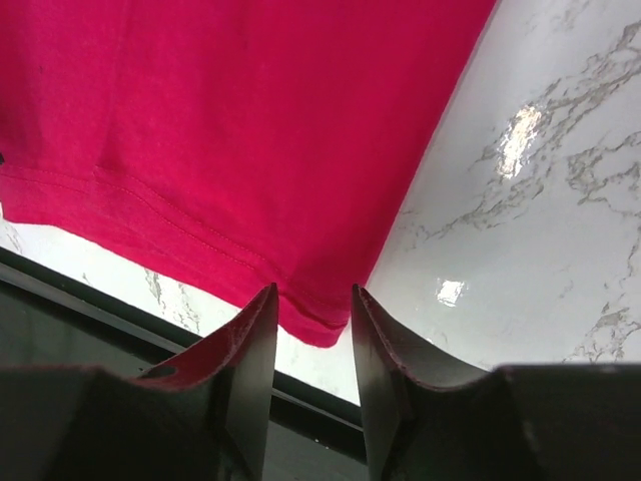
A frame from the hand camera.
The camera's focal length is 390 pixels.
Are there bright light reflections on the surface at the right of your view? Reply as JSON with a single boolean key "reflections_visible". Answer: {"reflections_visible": true}
What's the remaining forward stroke to the crimson-red soft cloth t-shirt @ (231, 120)? (in centimetres) Answer: 5.2 cm
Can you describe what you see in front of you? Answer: A bright red piece of stitched fabric lies on a white, grey-veined marble-look surface, with two dark gripper fingers near its lower edge.
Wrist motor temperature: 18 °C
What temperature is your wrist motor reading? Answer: My wrist motor is reading 18 °C.
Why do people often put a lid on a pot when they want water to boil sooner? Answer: The lid keeps heat and steam in, so the water heats up faster.
Determine if the end effector, advanced 2 cm along its pointing direction, would still be short of the point @ (92, 323). Answer: yes
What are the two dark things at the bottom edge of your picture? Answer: The gripper's fingers
To center the gripper on the point @ (92, 323), go left or right? Answer: left
